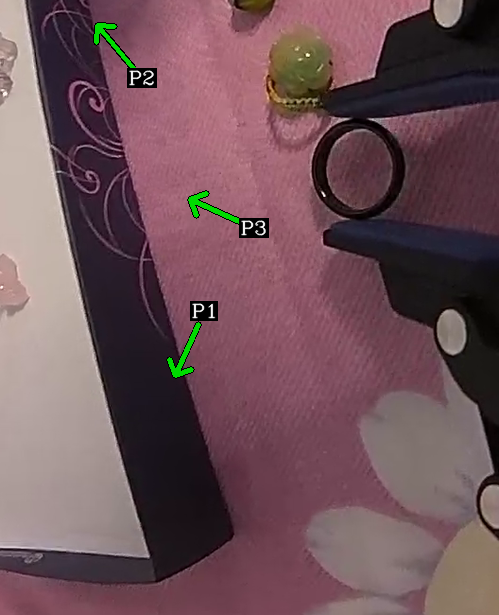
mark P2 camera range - 184 mm
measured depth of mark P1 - 167 mm
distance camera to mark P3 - 166 mm
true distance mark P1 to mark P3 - 51 mm
